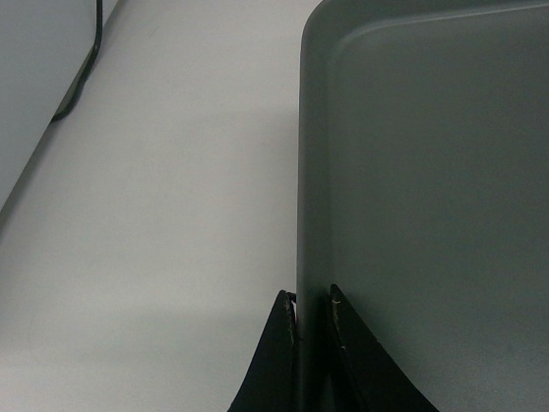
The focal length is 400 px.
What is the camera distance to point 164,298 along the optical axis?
0.19 m

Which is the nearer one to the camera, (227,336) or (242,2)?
(227,336)

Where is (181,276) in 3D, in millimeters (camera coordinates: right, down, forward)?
(-46, 35, 192)

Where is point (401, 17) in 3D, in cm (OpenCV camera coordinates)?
(5.0, -7.4, 15.7)

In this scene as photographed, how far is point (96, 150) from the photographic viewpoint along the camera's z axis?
0.858ft

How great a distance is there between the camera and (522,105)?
0.13m

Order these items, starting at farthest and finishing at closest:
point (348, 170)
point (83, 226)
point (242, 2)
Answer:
point (242, 2) > point (83, 226) > point (348, 170)

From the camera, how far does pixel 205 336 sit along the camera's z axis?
17.2 cm

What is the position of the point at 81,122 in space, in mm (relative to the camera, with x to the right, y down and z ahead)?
(-140, -61, 282)

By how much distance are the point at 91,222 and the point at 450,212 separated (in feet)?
0.63

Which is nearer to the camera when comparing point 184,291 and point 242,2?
point 184,291

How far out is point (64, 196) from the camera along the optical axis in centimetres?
24.4

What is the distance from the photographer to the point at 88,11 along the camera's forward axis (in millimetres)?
288

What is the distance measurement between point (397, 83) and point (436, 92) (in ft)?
0.05

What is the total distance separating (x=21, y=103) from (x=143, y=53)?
4.37 inches

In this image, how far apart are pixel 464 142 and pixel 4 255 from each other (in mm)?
244

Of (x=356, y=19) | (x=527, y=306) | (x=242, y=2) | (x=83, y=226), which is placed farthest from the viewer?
(x=242, y=2)

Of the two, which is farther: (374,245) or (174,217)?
(174,217)

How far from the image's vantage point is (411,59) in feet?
0.50

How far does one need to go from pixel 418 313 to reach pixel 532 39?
11.4 centimetres

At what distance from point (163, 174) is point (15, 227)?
0.320 feet

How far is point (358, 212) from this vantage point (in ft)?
0.40

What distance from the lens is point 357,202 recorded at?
0.12m
